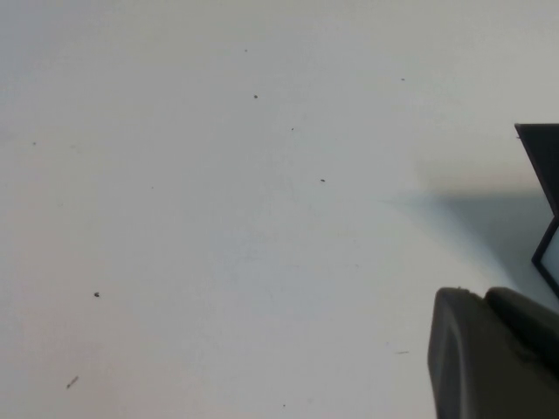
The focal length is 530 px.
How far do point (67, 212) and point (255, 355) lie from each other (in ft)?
0.555

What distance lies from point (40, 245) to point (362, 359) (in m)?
0.209

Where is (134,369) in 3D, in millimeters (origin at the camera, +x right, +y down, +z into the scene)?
(-73, 79, 273)

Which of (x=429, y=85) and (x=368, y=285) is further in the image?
(x=429, y=85)

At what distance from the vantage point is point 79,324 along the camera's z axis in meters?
0.293

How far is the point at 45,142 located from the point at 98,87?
0.279ft

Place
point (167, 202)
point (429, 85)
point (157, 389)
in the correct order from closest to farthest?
point (157, 389)
point (167, 202)
point (429, 85)

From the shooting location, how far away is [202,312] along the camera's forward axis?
0.300 m

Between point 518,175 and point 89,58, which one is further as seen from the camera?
point 89,58

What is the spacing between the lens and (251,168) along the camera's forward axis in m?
0.396

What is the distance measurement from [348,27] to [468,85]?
153mm

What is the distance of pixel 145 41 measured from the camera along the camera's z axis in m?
0.534

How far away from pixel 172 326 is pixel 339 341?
92mm

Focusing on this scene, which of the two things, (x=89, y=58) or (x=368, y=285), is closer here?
(x=368, y=285)

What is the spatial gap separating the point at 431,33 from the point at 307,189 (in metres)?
0.293

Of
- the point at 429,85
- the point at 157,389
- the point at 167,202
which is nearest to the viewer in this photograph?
the point at 157,389

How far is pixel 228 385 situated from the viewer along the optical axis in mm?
268

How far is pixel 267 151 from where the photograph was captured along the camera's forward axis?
41.1cm

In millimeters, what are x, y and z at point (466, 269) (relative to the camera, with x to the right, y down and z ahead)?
(117, 33, 326)

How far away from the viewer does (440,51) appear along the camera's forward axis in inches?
21.06

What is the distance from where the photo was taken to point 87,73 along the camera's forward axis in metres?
0.487

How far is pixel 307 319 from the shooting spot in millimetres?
298

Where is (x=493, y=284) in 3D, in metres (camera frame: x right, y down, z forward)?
(0.131, 0.041, 0.319)
